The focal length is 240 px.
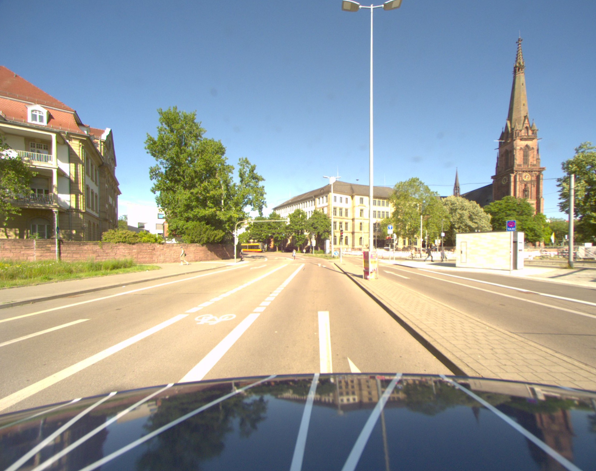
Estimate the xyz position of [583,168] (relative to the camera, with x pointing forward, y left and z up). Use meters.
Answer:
(39.21, -49.82, 11.78)

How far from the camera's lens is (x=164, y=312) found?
23.2 ft

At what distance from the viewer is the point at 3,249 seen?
66.2 feet

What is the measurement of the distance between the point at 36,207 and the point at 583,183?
76233 mm

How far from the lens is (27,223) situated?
30314 millimetres

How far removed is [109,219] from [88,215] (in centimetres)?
1313

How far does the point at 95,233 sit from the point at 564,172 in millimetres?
77009

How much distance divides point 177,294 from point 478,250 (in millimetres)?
20196

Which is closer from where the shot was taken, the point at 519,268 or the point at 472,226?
the point at 519,268

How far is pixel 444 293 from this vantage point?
843 cm

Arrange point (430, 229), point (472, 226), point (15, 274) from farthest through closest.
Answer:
point (472, 226), point (430, 229), point (15, 274)

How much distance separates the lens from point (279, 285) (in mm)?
11596

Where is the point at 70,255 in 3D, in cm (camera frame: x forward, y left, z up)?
(2231, 1917, -174)

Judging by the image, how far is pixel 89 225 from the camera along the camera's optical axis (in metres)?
36.0

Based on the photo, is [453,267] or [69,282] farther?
[453,267]

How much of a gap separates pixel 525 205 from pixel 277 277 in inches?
3638

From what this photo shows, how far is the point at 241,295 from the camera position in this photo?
30.3ft

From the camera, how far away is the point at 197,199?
34.3m

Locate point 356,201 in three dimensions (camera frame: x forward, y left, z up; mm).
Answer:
(79114, -19538, 11101)

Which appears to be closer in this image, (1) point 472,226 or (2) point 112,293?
(2) point 112,293

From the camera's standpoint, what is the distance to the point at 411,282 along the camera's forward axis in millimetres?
11360

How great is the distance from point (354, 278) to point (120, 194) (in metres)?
72.9

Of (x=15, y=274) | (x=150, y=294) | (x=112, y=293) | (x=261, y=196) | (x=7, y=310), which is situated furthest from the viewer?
(x=261, y=196)
